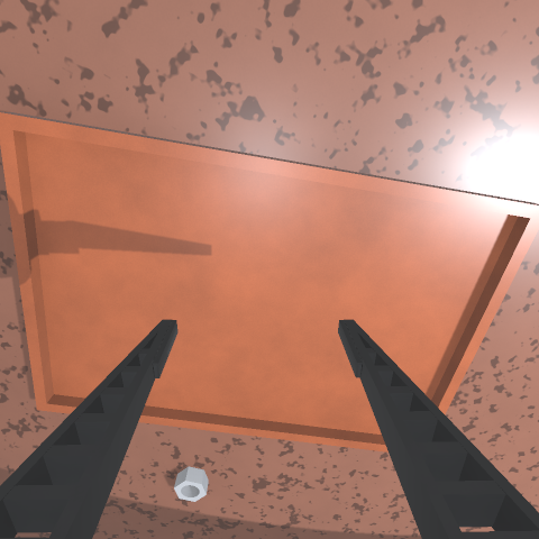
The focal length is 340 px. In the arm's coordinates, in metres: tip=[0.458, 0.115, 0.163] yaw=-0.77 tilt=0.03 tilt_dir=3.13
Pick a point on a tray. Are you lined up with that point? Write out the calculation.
Tray: at (246, 276)
Spot straight below the gripper: (260, 258)
Offset right in the image ~ -0.009 m
Offset up in the image ~ -0.013 m
Image right, in the arm's axes = (cos(yaw), sin(yaw)) = (cos(-0.77), sin(-0.77)) = (0.718, -0.696)
Image up, in the arm's axes = (-sin(yaw), cos(yaw)) = (0.696, 0.718)
Move = offset right * image right + offset up * image up = -0.009 * (0.718, -0.696) + (-0.013) * (0.696, 0.718) = (-0.016, -0.003) m
Goal = tip + move = (0.458, 0.115) + (-0.016, -0.003) = (0.442, 0.112) m
Distance to move = sqrt((-0.016)**2 + (-0.003)**2) = 0.016 m
Lined up (within 0.02 m)? 0.016 < 0.02, so yes
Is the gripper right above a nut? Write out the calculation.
Nut: at (191, 478)
Spot straight below the gripper: (260, 258)
Offset right in the image ~ -0.061 m
Offset up in the image ~ -0.207 m
Image right, in the arm's axes = (cos(yaw), sin(yaw)) = (cos(-0.77), sin(-0.77)) = (0.718, -0.696)
Image up, in the arm's axes = (-sin(yaw), cos(yaw)) = (0.696, 0.718)
Move = offset right * image right + offset up * image up = -0.061 * (0.718, -0.696) + (-0.207) * (0.696, 0.718) = (-0.188, -0.106) m
Goal = tip + move = (0.458, 0.115) + (-0.188, -0.106) = (0.270, 0.009) m
Distance to move = sqrt((-0.188)**2 + (-0.106)**2) = 0.216 m
Lined up (within 0.02 m)? 0.216 >= 0.02, so no
